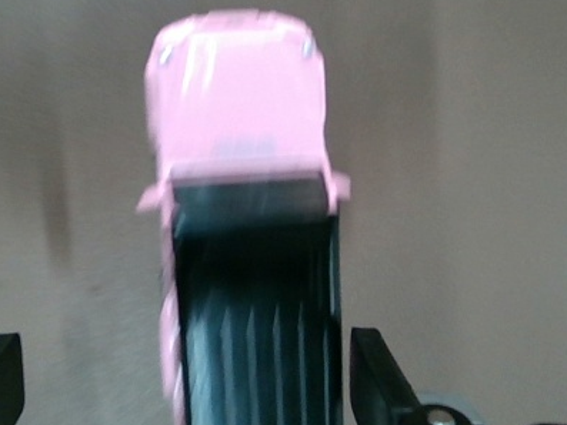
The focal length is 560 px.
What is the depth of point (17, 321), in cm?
18.5
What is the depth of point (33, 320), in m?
0.18
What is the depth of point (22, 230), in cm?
18.1
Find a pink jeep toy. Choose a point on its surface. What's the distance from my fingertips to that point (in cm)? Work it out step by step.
Where the fingertips would meet: pixel (189, 342), depth ≈ 16.4 cm
Pink jeep toy: pixel (246, 191), depth ≈ 13.9 cm
Forward = object depth − fingertip depth = 13.9 − 16.4 = -2.5 cm
Right of the fingertips ≈ 1.6 cm
Down from the fingertips ≈ -4.7 cm
Straight-line distance = √(forward² + right² + down²) = √((-2.5)² + 1.6² + (-4.7)²) = 5.6 cm
